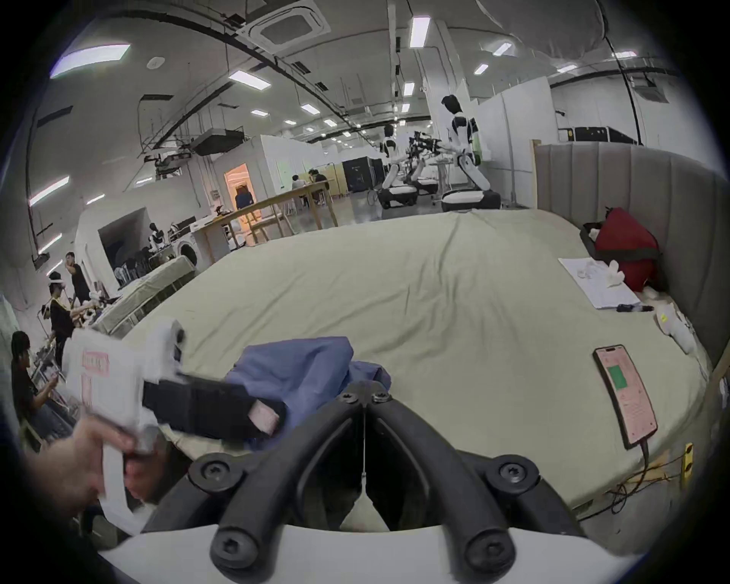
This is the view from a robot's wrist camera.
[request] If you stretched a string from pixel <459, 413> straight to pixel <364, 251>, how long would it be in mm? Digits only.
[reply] 581
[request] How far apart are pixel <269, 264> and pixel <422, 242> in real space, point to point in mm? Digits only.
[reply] 613
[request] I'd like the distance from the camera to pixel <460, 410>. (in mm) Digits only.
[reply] 211
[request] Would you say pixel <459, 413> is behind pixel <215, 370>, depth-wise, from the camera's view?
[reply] No
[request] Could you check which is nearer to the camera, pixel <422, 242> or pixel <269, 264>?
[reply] pixel <422, 242>
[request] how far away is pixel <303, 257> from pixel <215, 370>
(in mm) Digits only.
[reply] 556
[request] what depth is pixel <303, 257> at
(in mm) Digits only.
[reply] 811
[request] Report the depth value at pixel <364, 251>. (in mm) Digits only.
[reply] 709
